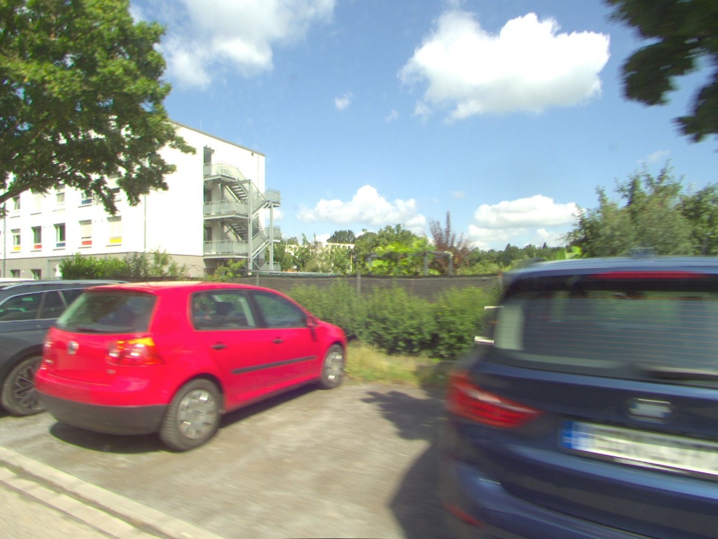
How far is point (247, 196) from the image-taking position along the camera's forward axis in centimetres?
3468

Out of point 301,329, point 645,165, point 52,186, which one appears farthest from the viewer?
point 645,165

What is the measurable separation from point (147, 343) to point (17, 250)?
4103 centimetres

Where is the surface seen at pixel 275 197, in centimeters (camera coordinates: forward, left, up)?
(3538, 681, 560)

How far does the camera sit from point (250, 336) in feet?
15.0

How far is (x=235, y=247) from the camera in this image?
31191 millimetres

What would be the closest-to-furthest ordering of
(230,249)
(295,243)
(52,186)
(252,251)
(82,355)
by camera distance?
(82,355) → (52,186) → (252,251) → (230,249) → (295,243)

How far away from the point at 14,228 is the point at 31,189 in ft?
107

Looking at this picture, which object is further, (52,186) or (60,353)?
(52,186)

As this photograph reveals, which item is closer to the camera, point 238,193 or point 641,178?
point 641,178

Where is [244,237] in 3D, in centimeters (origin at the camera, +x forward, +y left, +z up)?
(3542, 936, 248)

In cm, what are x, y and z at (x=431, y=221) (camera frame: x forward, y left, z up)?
(1497, -241, 155)

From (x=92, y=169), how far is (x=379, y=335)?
8.68 m

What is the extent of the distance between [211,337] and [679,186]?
665 inches

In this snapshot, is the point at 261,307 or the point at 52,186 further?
the point at 52,186

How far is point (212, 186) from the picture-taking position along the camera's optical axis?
33530mm

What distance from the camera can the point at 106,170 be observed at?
1148 cm

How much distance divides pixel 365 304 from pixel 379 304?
0.48 m

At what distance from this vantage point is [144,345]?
13.5 feet

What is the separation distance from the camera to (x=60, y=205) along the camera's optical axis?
3211 cm

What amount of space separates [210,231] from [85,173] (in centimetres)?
2375

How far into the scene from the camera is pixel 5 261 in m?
35.4

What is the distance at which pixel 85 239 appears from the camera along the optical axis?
1200 inches
